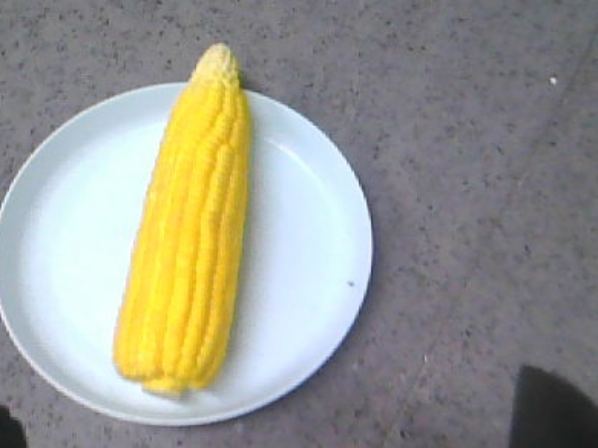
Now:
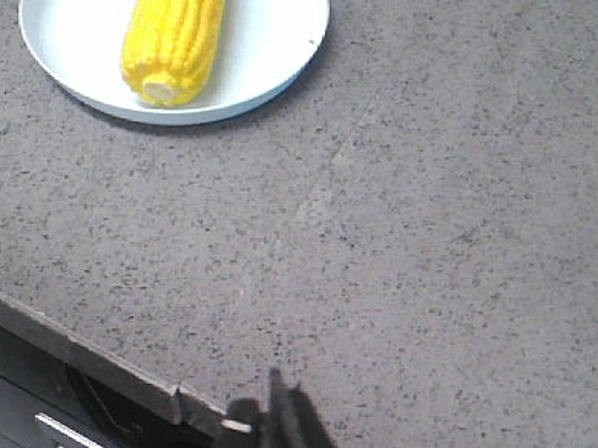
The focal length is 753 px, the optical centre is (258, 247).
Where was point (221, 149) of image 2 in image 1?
[240, 445]
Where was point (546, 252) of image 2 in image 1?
out of view
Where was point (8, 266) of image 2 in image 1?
out of view
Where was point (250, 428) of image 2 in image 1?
on the gripper
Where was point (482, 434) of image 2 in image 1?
out of view
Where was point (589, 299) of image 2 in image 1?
out of view
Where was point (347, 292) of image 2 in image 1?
out of view
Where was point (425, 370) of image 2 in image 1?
out of view
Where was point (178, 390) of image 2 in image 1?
out of view
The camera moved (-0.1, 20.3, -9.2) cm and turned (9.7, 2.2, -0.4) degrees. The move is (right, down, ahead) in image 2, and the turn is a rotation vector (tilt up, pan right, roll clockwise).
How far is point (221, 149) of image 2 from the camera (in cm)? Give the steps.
Same point in image 1: (240, 445)
Lens distortion: small
Corrected for the turn = (240, 445) rotated by (-9.7, -2.2, 0.4) degrees = (207, 589)
Shift in y = 589 - 149 = 440 px
Pixels from centre = 589 - 247 = 342 px
Depth = (focal length * move down - pixels from centre * move ahead) / shift = (753 * 20.3 - 342 * (-9.2)) / 440 = (15285.9 - (-3146.4)) / 440 = 18432.3 / 440 = 41.9 cm
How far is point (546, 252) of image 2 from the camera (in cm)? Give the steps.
Same point in image 1: out of view, so can't triangulate
Estimated depth ~ 38.7 cm
